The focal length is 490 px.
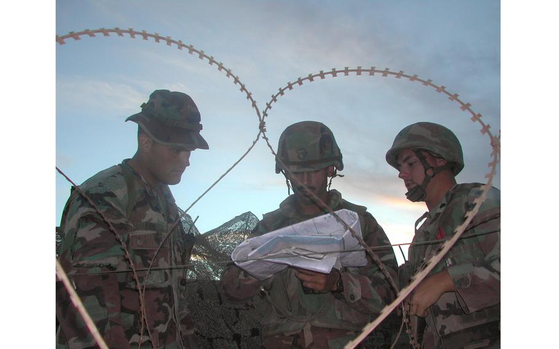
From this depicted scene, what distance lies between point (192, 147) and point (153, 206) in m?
0.59

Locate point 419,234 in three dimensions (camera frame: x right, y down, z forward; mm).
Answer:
(1054, 450, 3701)

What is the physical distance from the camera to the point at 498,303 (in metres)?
2.92

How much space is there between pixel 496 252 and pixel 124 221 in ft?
7.83

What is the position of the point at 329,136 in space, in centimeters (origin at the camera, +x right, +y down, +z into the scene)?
(45, -34, 440)

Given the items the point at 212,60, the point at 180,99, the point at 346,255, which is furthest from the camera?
the point at 180,99

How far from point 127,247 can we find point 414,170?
219 centimetres

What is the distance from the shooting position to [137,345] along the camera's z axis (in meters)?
3.33

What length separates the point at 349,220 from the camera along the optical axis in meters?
3.11

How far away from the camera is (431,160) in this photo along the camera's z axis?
12.3ft

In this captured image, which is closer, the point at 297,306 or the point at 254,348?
the point at 297,306

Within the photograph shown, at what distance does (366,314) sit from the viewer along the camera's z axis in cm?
377

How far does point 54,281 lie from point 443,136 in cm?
290

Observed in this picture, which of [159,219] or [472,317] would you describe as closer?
[472,317]

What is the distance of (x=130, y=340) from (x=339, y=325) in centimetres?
151

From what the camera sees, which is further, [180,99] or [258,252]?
[180,99]

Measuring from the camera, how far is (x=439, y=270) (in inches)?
127

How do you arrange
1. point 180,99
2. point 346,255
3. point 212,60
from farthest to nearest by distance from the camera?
point 180,99, point 346,255, point 212,60

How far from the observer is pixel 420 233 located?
370 centimetres

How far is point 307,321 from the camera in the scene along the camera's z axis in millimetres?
3754

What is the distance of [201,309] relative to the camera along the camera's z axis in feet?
15.2

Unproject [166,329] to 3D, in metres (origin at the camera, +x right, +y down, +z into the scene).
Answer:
(-0.82, 1.11, 3.55)

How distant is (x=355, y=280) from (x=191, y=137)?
175cm
